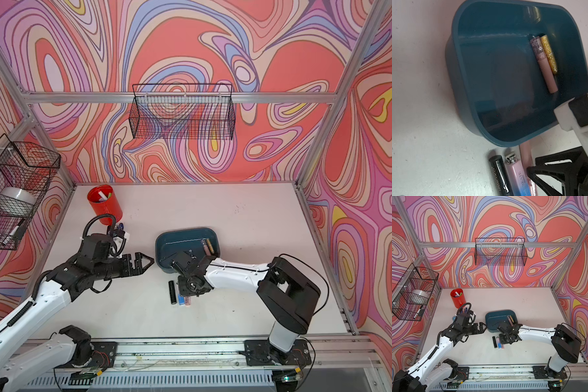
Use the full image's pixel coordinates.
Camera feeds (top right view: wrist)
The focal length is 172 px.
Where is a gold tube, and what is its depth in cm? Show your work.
Position in the image: (550, 53)
Edges: (542, 36), (556, 74)
Size in the image = √((556 - 542)² + (74 - 36)²) = 40 px
True size ≈ 7.4 cm
Depth = focal length × true size / size in the image = 172 × 7.4 / 40 = 31.8 cm
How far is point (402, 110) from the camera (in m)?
0.197
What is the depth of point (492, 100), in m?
0.263
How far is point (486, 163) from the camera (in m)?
0.249
